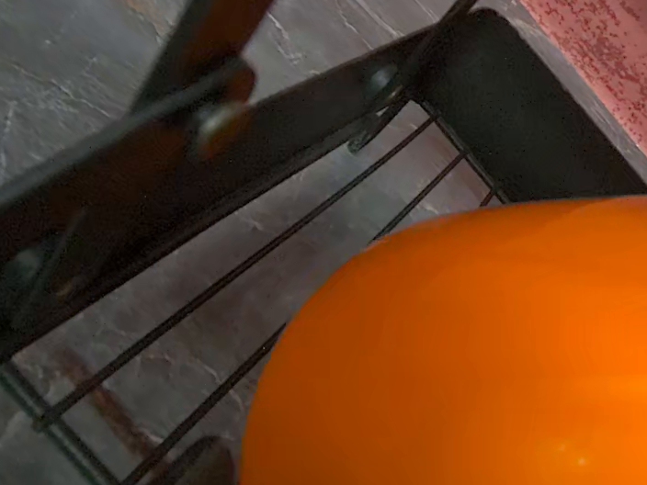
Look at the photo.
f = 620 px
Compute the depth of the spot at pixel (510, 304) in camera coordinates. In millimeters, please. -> 83 mm
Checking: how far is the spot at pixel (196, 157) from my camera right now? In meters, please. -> 0.080 m
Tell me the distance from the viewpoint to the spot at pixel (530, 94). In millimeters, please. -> 206 mm
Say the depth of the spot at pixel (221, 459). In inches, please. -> 4.2 in
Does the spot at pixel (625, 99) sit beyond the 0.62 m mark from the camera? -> No
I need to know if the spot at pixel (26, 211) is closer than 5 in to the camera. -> Yes
